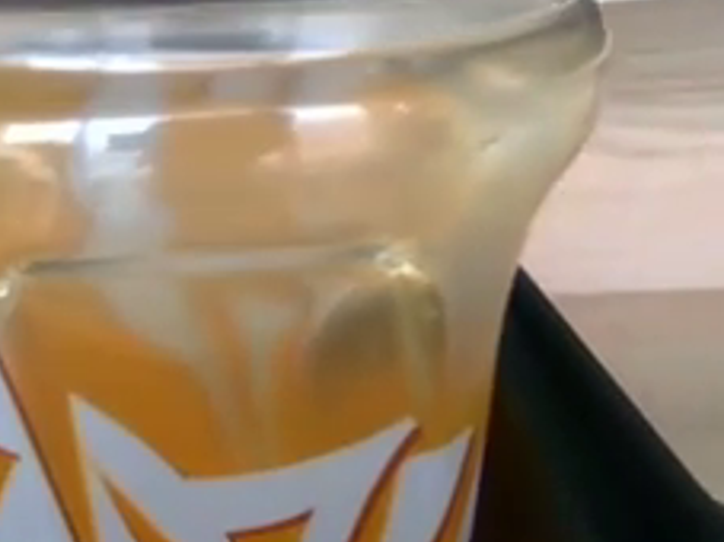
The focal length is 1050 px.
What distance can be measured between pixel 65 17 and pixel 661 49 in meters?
0.453

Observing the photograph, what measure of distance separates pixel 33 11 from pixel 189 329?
2.4cm

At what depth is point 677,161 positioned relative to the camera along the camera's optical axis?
1.669 feet

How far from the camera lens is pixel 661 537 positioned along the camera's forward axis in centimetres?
8.9

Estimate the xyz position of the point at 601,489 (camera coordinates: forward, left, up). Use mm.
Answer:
(94, -19, -19)

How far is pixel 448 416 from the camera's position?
3.30 inches

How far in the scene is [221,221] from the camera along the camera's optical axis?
6.9 centimetres

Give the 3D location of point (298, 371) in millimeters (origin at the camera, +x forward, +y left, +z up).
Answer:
(75, 5, -7)

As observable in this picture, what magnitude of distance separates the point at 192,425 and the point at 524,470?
3.5 centimetres

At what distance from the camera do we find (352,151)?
7.1 cm

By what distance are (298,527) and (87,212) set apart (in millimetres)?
30

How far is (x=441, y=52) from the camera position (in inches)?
2.90

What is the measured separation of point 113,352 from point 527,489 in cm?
4.2

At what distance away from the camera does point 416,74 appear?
0.072 m

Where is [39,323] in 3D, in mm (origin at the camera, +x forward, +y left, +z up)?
(70, 23, -4)

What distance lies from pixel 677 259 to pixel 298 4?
0.479 meters

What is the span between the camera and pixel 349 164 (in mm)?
71

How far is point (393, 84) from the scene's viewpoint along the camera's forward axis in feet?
0.235
